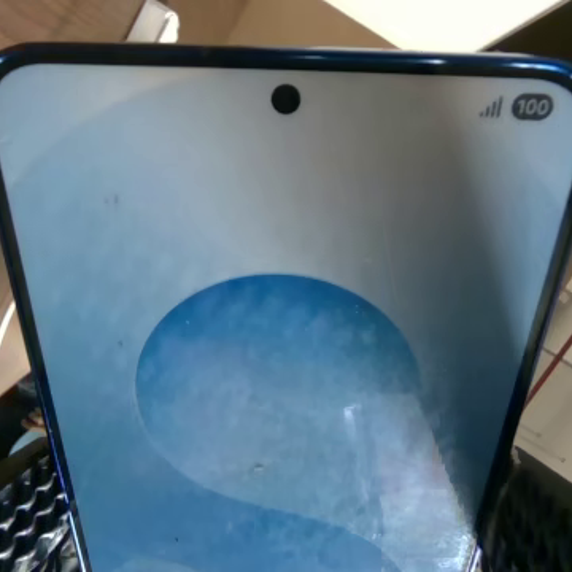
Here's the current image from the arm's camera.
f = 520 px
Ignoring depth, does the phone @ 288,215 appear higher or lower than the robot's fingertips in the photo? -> Higher
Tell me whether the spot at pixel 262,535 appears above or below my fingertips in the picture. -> Below
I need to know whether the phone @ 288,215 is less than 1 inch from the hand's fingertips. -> No
